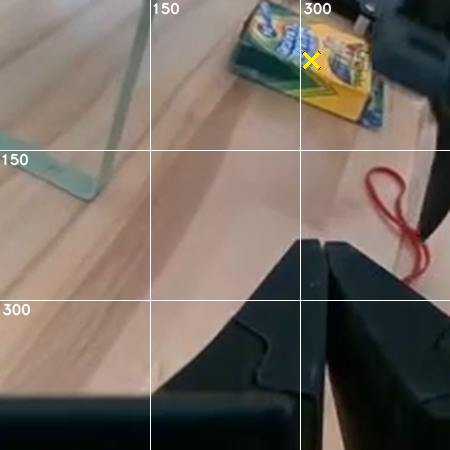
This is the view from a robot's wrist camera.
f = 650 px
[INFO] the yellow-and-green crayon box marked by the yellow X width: 10 cm.
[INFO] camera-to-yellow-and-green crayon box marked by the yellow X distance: 46 cm.
